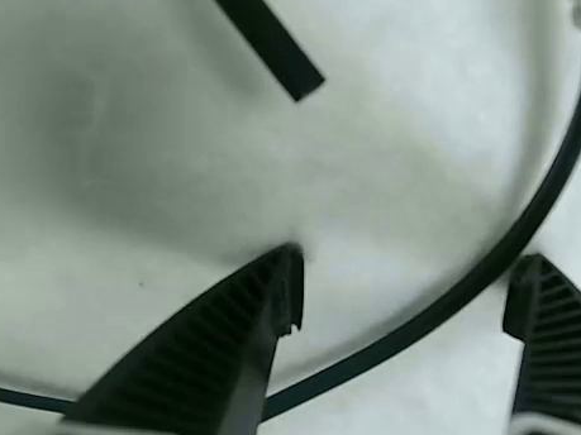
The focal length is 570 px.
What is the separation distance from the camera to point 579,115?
0.086 metres

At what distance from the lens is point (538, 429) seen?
0.076 metres

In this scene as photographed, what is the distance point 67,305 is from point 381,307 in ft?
0.230

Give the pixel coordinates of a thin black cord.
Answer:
[519,230]

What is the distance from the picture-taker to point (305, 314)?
126mm

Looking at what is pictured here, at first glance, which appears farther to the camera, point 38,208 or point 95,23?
point 38,208

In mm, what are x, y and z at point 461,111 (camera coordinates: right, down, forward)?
(27, -17, 90)

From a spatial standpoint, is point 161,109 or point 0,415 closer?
point 161,109

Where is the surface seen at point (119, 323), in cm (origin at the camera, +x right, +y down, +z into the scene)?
(-3.9, 2.4, 13.6)

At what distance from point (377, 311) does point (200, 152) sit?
0.168 ft

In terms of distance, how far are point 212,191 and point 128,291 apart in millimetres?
36

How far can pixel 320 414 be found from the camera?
0.490 ft

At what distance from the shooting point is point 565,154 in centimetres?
9.1

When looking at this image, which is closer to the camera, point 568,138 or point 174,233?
point 568,138

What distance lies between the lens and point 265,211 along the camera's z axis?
10.9cm

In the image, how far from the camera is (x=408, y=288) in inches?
4.61

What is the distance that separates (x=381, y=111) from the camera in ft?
0.302

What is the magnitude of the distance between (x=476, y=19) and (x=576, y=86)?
1.9 cm
